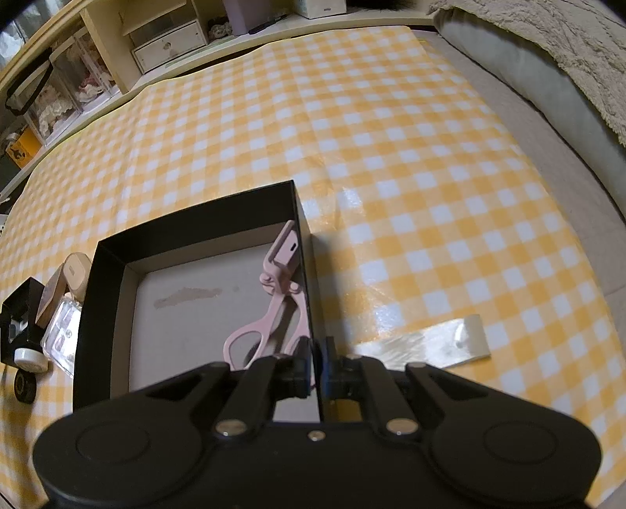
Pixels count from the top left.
Looking at this photo, what's the depth of pixel <205, 296>? -> 24.2 centimetres
Which of the two, pixel <386, 309> or pixel <495, 441>, is further from the camera? -> pixel <386, 309>
If I'm looking through this camera, how far away is pixel <555, 349>? -> 17.3 centimetres
Find the depth of pixel <352, 231>. -> 24.7 centimetres
